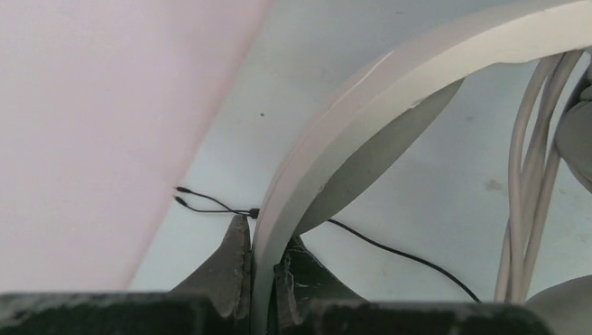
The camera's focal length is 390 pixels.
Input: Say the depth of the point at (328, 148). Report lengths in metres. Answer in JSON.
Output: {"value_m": 0.093}
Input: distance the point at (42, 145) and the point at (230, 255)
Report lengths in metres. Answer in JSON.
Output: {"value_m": 0.533}
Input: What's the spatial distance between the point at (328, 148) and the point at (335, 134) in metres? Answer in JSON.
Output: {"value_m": 0.004}
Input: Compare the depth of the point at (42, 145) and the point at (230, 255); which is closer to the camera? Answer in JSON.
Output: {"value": "point at (230, 255)"}
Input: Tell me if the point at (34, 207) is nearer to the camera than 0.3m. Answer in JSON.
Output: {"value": false}
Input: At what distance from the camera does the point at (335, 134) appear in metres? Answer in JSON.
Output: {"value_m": 0.094}
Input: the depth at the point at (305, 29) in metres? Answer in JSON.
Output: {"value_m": 0.571}
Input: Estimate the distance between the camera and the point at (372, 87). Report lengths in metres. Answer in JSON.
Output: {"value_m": 0.096}
